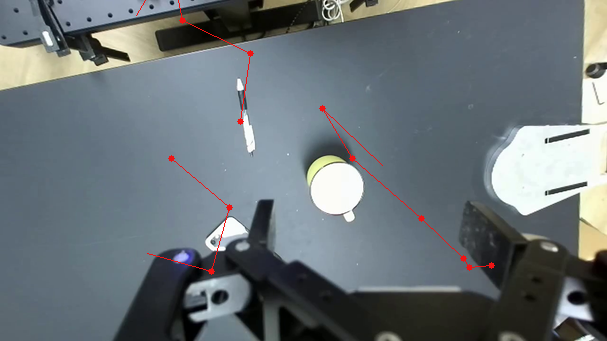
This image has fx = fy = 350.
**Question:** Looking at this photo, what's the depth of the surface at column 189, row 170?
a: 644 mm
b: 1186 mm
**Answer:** a

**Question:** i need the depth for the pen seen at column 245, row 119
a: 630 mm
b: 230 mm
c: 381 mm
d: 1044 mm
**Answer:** a

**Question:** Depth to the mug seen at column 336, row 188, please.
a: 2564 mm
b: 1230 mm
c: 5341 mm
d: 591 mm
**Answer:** d

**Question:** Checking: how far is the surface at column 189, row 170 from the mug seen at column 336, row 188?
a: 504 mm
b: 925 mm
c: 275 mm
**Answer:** c

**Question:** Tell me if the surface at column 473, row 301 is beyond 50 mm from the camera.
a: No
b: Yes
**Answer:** b

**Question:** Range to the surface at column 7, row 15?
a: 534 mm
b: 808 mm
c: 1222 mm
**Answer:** a

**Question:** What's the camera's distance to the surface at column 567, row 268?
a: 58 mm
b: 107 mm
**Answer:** b

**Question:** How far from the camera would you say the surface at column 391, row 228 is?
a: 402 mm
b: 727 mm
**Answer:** b

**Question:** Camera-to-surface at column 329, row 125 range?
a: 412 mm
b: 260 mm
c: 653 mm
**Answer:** c

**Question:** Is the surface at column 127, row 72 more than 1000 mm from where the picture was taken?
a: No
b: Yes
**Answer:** a

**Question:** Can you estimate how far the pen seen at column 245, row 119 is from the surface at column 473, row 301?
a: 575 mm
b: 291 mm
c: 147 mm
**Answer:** a

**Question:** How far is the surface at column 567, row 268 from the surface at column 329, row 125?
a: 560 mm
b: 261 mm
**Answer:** a

